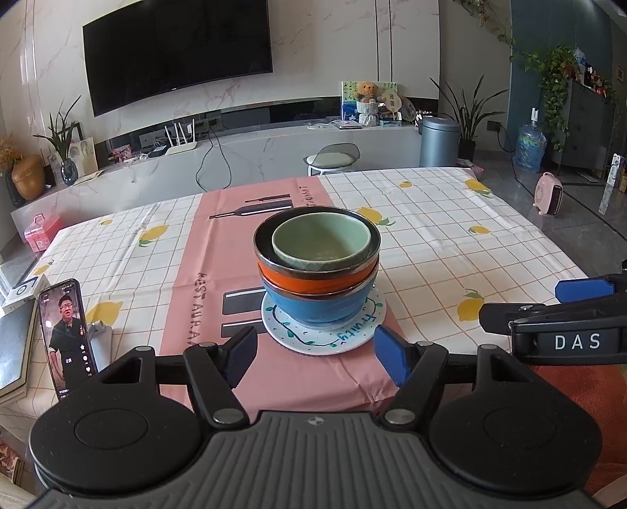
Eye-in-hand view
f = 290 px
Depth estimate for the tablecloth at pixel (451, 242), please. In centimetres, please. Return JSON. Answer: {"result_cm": 45.0}
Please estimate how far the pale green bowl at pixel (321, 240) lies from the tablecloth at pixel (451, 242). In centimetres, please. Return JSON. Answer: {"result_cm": 25.8}
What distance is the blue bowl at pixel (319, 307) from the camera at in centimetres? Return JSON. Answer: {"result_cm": 27.0}
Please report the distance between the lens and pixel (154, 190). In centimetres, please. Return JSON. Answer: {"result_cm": 155.1}
